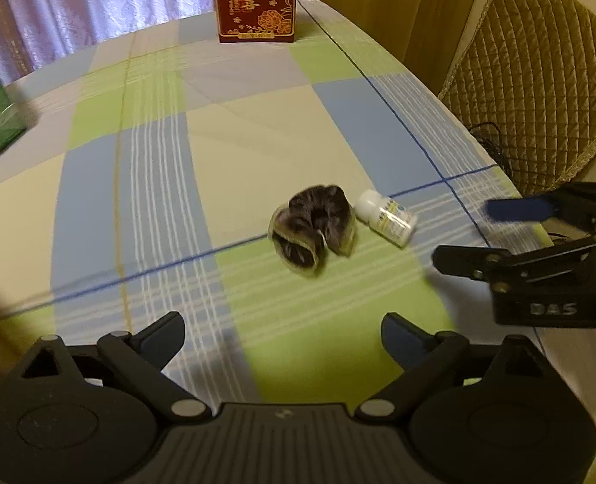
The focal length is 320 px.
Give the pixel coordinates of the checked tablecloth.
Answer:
(247,134)

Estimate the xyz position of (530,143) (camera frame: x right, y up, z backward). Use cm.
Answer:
(54.7, 22.7, -58.7)

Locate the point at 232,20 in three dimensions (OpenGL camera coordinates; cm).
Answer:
(-8.6, 30.0, -35.8)

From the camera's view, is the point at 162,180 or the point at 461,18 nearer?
the point at 162,180

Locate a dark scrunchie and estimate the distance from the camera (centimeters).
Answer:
(313, 229), 21.2 centimeters

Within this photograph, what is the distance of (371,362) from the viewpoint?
203mm

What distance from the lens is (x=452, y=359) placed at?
0.257 feet

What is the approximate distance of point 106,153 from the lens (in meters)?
0.277

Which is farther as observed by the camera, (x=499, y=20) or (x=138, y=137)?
(x=499, y=20)

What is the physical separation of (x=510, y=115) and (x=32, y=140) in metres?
0.923

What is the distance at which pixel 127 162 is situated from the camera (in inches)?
10.72

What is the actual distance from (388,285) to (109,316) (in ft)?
0.675

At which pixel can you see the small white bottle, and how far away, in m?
[386,218], 0.234 m

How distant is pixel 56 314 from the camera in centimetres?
19.6

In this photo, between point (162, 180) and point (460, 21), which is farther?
point (460, 21)

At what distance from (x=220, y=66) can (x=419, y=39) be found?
2.000 feet

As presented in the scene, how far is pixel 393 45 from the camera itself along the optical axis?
2.210 ft

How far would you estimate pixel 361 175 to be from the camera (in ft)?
0.924

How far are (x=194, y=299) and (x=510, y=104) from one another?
0.790 meters

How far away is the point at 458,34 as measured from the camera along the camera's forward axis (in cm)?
70.1
